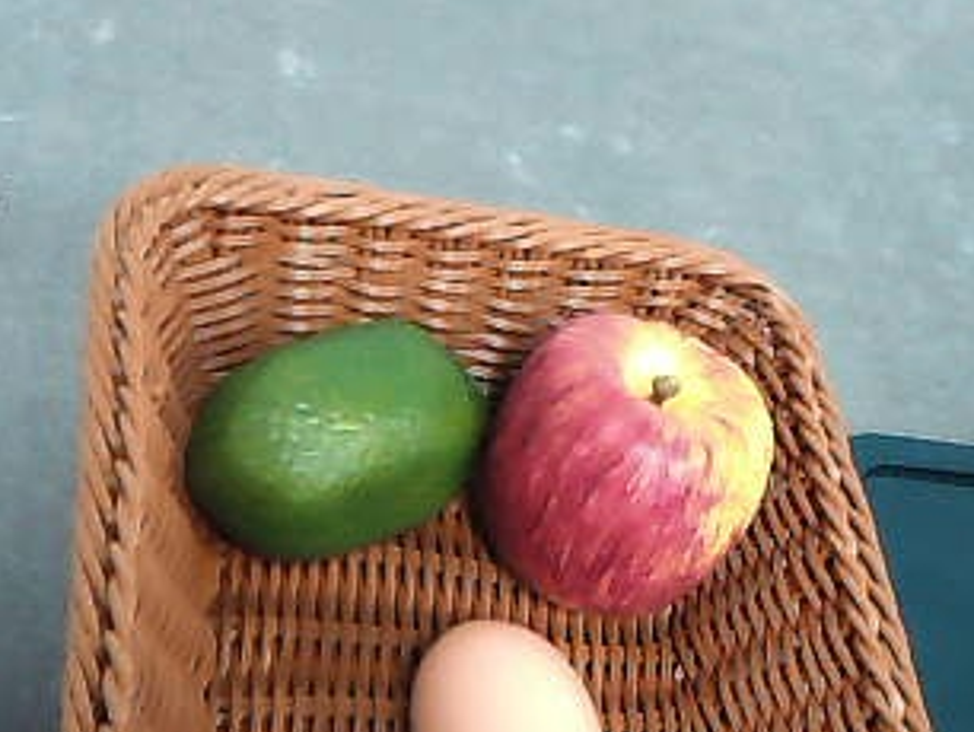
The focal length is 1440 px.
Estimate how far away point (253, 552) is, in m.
0.36
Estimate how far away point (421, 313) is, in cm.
40.5
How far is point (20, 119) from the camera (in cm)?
45.7
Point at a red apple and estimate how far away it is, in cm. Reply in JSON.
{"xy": [625, 472], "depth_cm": 34.3}
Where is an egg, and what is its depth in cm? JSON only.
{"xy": [504, 720], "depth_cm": 32.9}
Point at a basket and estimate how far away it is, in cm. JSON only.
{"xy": [237, 685], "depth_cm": 35.4}
